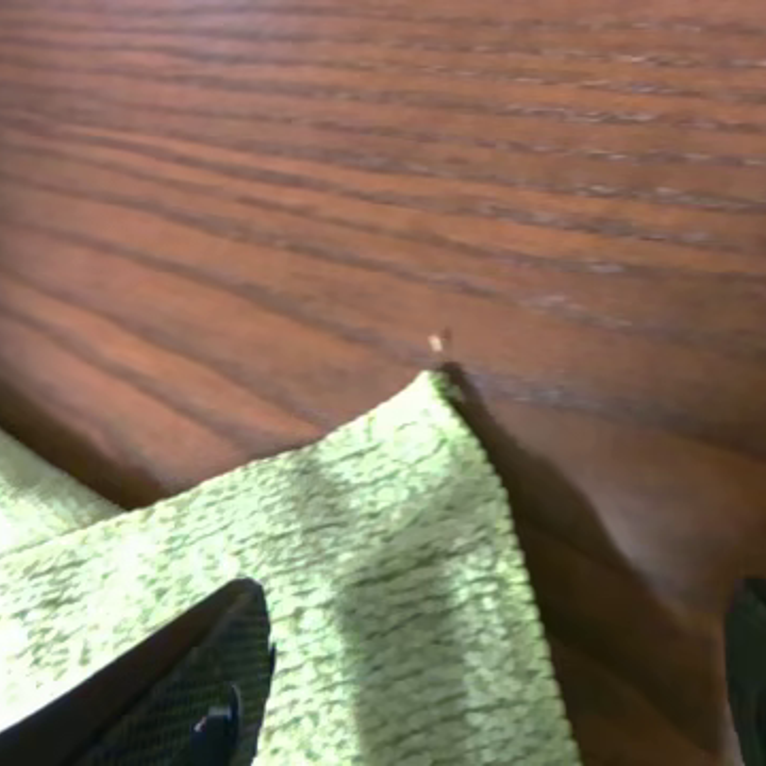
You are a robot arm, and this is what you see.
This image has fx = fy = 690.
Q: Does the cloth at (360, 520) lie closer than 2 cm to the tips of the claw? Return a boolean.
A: False
